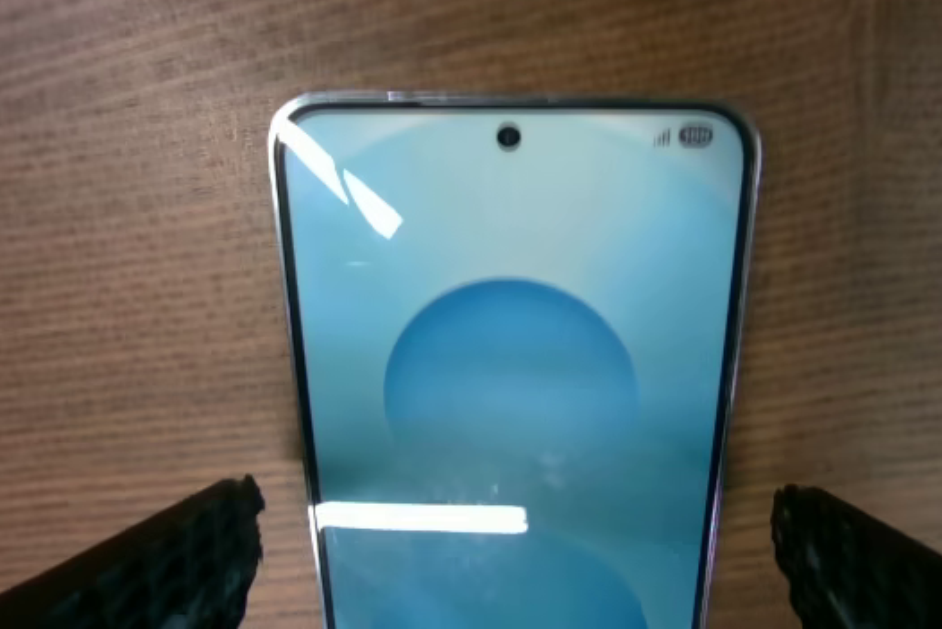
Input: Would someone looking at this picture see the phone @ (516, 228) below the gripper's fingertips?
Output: no
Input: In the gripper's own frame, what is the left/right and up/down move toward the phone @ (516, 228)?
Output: left by 0.1cm, then up by 4.3cm
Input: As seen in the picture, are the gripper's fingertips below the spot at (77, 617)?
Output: no
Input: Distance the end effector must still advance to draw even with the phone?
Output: 1.6cm
